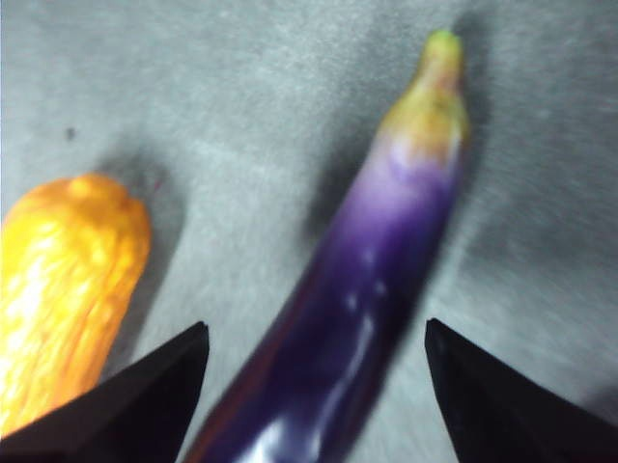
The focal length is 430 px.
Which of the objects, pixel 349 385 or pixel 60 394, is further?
pixel 60 394

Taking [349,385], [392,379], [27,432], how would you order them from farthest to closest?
[392,379]
[349,385]
[27,432]

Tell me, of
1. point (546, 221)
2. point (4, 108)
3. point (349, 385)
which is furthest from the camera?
point (4, 108)

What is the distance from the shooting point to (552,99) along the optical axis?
0.13 m

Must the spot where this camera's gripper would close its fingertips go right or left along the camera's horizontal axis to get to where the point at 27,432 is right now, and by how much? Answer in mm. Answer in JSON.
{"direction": "left", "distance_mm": 48}

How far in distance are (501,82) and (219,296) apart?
4.86 inches

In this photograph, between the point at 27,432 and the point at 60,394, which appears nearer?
the point at 27,432

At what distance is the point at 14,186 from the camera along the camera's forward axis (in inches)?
7.32

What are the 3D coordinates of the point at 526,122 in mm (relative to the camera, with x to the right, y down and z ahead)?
(64, -33, 134)

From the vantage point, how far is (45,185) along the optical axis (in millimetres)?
150

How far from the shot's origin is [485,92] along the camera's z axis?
135 mm

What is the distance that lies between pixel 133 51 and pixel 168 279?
0.09 m

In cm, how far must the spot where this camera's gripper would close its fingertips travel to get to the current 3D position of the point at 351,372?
1.3

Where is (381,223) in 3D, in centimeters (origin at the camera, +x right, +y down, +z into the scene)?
(1.8, -0.2, 11.9)

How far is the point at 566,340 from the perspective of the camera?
5.50 inches

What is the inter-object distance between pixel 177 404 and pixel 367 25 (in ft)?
0.41

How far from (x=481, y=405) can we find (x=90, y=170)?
16.2 cm

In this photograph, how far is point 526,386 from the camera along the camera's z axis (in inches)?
3.29

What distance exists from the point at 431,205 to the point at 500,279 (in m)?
0.04

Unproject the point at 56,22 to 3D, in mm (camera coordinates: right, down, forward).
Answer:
(-102, -81, 170)

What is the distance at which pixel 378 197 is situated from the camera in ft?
0.39

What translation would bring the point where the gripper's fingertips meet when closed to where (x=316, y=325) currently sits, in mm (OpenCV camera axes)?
(-1, -4, -6)

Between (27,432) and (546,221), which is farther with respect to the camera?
(546,221)

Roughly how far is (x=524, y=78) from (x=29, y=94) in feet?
0.61

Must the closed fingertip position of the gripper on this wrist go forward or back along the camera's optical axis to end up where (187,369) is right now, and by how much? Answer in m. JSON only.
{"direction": "back", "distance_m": 0.018}

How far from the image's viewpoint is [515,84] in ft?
0.44

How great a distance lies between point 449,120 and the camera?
117 mm
